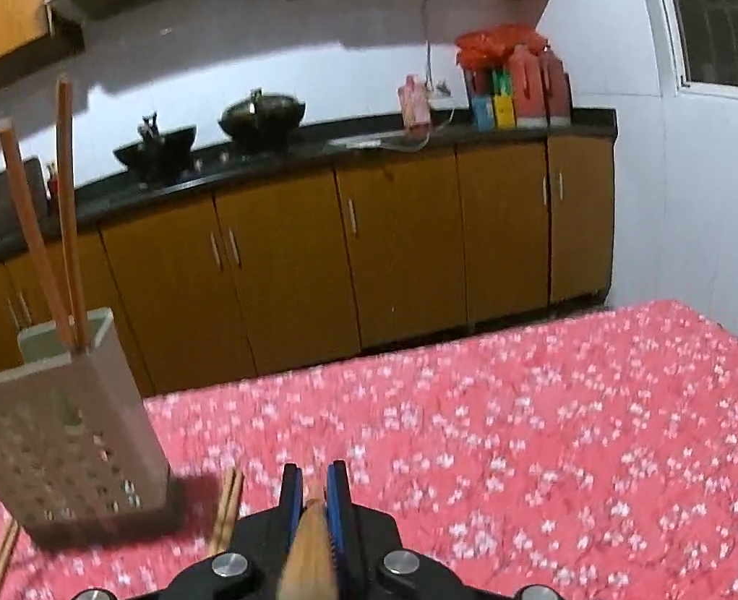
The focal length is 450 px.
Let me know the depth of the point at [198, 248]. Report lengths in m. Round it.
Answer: 1.30
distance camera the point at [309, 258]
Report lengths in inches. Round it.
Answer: 56
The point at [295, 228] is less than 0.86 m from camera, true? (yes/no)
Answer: no
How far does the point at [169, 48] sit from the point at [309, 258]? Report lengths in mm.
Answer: 1125
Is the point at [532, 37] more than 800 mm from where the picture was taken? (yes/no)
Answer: yes
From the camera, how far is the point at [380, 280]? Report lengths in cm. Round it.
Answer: 151
